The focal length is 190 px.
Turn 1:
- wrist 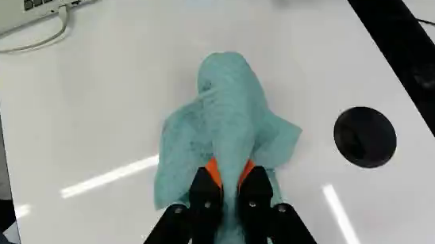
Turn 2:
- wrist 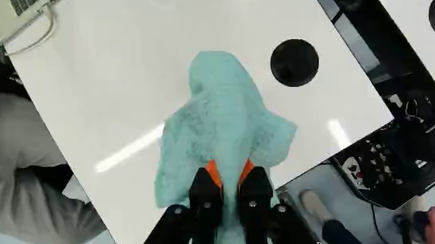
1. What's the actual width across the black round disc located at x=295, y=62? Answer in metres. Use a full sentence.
The real-world width of the black round disc located at x=295, y=62 is close to 0.088 meters.
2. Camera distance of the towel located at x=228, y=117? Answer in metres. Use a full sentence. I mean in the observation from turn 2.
The distance from the camera to the towel located at x=228, y=117 is 0.153 meters.
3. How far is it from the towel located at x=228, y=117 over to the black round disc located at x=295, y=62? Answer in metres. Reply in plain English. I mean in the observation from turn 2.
Straight-line distance, the towel located at x=228, y=117 to the black round disc located at x=295, y=62: 0.258 meters.
